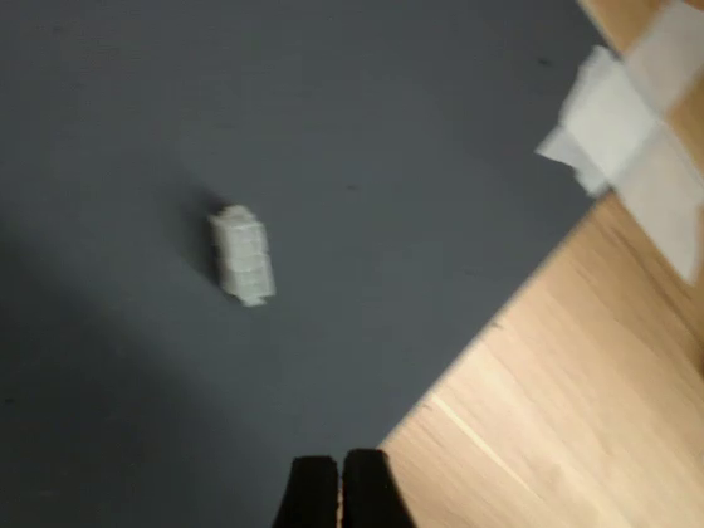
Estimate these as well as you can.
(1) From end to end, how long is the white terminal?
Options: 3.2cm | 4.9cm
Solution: 3.2cm
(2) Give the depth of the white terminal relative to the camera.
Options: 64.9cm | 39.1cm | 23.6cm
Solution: 23.6cm
